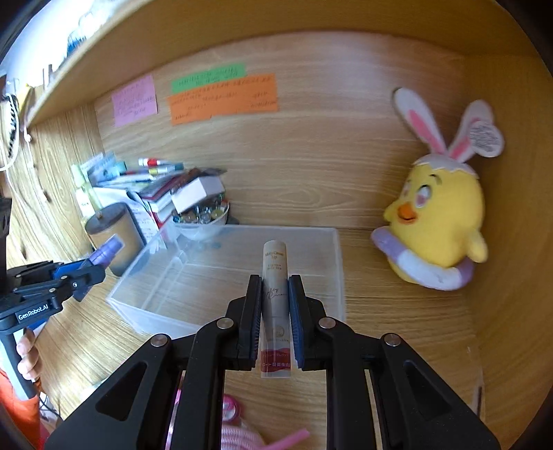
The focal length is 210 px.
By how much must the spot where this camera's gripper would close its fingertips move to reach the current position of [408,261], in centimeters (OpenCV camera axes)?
(15.4, 0.0, 7.7)

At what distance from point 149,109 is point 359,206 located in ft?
1.50

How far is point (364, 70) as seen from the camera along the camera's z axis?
22.7 centimetres

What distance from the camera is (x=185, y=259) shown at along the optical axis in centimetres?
34.3

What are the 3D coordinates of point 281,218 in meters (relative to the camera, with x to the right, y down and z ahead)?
(0.017, -0.022, 0.412)

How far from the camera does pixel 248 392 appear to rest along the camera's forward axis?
17.6 centimetres

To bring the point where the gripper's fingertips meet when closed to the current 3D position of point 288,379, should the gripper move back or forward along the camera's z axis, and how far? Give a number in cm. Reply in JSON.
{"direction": "forward", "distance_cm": 5.6}

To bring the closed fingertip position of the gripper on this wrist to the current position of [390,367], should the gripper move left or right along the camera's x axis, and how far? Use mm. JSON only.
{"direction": "right", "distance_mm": 37}

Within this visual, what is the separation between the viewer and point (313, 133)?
1.014 ft

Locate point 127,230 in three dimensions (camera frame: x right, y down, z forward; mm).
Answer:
(-247, 1, 302)

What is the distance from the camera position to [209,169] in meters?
0.35

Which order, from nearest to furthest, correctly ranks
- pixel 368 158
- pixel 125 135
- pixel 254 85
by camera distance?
pixel 254 85, pixel 368 158, pixel 125 135

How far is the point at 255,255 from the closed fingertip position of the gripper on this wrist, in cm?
19.1

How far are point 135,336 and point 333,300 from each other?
28.0 centimetres

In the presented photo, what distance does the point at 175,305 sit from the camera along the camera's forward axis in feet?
0.90

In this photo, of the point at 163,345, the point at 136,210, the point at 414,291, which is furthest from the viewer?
the point at 136,210

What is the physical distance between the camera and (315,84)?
0.26m

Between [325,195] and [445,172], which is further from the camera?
[325,195]

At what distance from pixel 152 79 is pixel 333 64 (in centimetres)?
33.3

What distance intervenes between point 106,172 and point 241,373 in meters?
0.50

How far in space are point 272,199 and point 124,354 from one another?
360mm

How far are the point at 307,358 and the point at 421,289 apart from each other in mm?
282

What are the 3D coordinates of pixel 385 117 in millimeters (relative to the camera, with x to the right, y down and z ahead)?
(174, -171, 261)

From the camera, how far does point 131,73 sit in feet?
0.91

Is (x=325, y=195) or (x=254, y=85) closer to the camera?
(x=254, y=85)

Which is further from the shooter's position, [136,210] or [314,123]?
[136,210]

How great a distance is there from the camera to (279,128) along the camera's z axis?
319 millimetres
